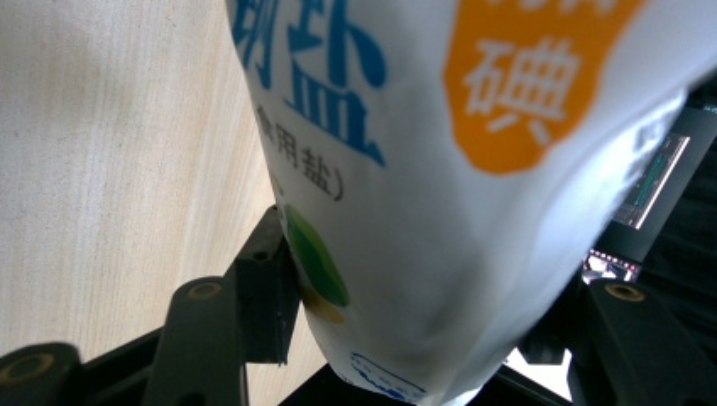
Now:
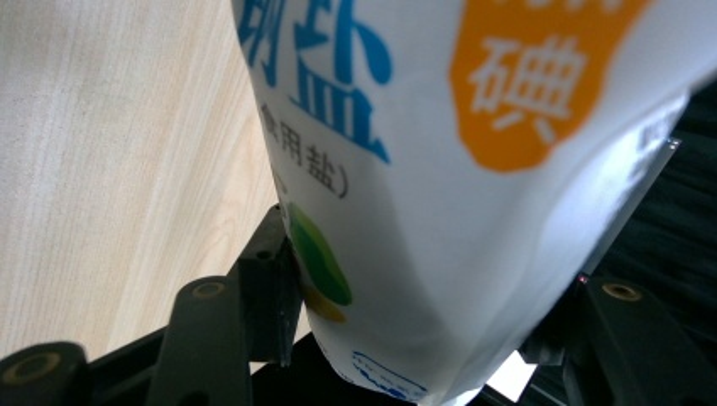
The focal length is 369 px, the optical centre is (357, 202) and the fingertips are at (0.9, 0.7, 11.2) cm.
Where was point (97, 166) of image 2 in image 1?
[136, 194]
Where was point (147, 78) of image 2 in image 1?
[175, 106]
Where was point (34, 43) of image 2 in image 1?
[72, 84]
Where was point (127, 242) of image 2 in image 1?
[169, 265]
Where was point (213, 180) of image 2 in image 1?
[245, 198]
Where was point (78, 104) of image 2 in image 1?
[114, 137]
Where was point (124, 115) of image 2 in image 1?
[156, 143]
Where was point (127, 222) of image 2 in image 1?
[168, 246]
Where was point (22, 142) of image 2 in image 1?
[68, 179]
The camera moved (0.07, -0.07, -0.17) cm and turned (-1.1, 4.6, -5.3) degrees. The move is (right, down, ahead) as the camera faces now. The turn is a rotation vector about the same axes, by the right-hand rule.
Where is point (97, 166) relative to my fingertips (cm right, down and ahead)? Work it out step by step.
Same point in image 1: (136, 194)
Lens distortion: small
Corrected for the turn = (136, 194) rotated by (1.1, -4.6, 5.3) degrees = (96, 163)
Parallax in y = 163 - 166 = -3 px, too small to triangulate
Estimated depth: about 16.1 cm
Right of the camera: about -11.5 cm
Down from the camera: about -1.6 cm
From the fingertips = (right, down, depth) - fingertips = (-11.5, -1.6, 16.1) - (0.9, 0.7, 11.2) = (-12.4, -2.3, 4.9) cm
Between the fingers? no
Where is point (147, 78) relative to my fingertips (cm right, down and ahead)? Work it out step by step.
Same point in image 1: (175, 106)
Lens distortion: small
Corrected for the turn = (175, 106) rotated by (1.1, -4.6, 5.3) degrees = (146, 75)
Parallax in y = 75 - 78 = -3 px, too small to triangulate
Estimated depth: about 16.2 cm
Right of the camera = (x - centre x) * depth / focal length = (147 - 357) * 16.2 / 369 = -9.2 cm
Down from the camera = (y - centre y) * depth / focal length = (78 - 202) * 16.2 / 369 = -5.4 cm
From the fingertips = (right, down, depth) - fingertips = (-9.2, -5.4, 16.2) - (0.9, 0.7, 11.2) = (-10.1, -6.1, 5.0) cm
Between the fingers? no
